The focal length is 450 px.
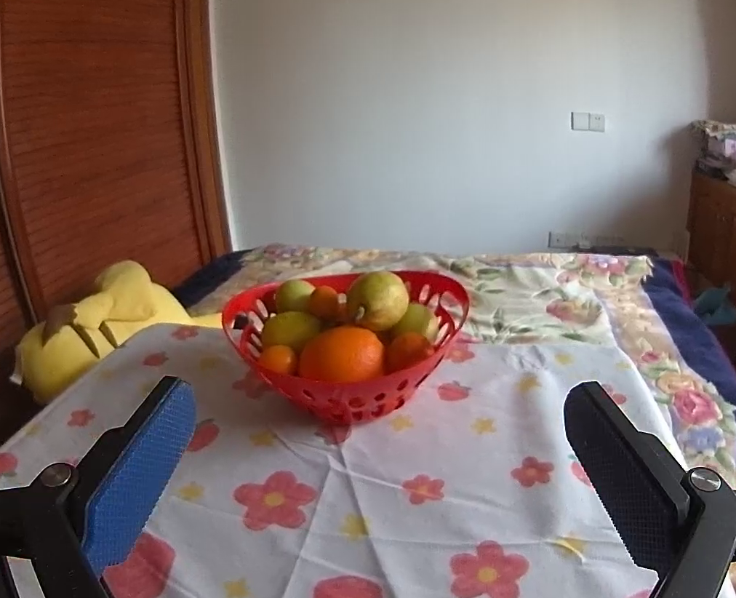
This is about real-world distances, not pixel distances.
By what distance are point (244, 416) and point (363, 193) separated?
1.922 meters

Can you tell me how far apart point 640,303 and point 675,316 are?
114mm

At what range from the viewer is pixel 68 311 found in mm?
684

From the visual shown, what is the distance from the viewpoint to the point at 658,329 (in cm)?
96.9

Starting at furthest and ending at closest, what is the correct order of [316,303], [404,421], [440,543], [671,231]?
[671,231] > [316,303] > [404,421] > [440,543]

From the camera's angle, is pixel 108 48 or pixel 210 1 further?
pixel 210 1

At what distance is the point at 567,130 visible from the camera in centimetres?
183.0

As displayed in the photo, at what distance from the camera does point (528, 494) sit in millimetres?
323

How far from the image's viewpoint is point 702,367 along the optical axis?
0.806 m

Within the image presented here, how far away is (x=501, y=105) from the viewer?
6.122 ft

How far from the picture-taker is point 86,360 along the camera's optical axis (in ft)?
2.165

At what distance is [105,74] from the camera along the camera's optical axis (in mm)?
889

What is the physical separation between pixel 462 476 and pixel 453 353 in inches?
7.70

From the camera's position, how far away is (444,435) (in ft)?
1.321

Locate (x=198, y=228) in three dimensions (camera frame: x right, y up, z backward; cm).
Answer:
(-56.3, 22.2, -139.1)

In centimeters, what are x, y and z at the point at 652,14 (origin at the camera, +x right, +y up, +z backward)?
(132.4, 128.2, -144.2)

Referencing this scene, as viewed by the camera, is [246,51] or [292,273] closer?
[292,273]

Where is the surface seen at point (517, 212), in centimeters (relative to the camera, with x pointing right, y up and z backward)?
(73.2, 41.7, -207.6)

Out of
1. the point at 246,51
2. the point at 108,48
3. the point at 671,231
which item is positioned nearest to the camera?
the point at 108,48

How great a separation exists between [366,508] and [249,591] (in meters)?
0.115

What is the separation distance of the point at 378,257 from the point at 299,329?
112.3 cm

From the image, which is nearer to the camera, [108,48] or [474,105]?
[108,48]

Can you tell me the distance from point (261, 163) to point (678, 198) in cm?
221.1
